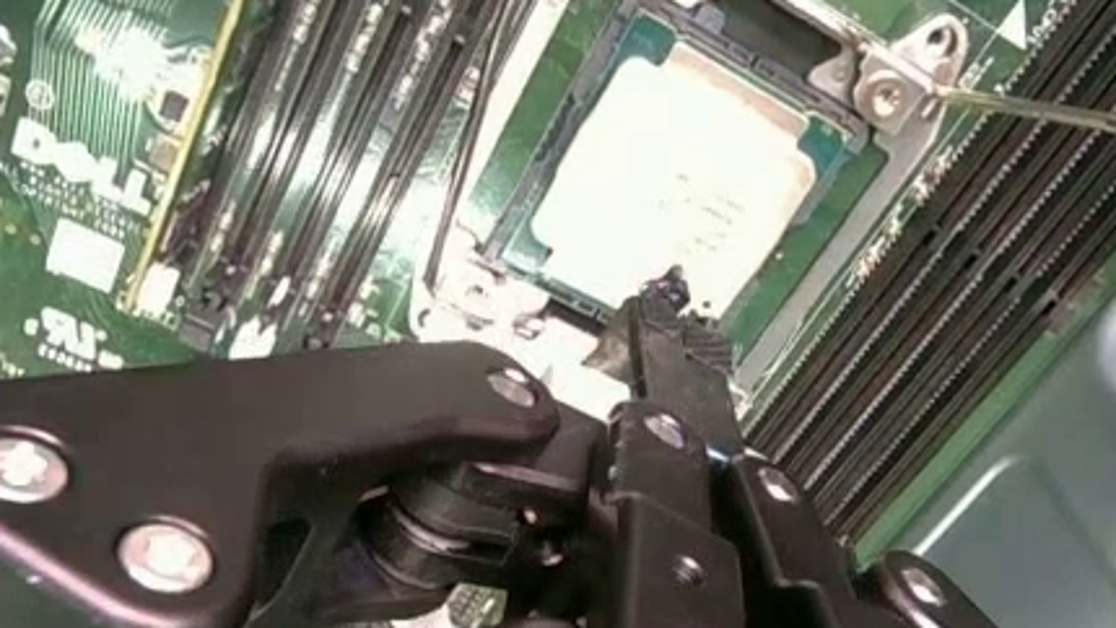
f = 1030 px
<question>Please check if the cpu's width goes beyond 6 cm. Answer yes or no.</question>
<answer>no</answer>
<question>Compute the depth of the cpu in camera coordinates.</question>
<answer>roughly 18.8 cm</answer>
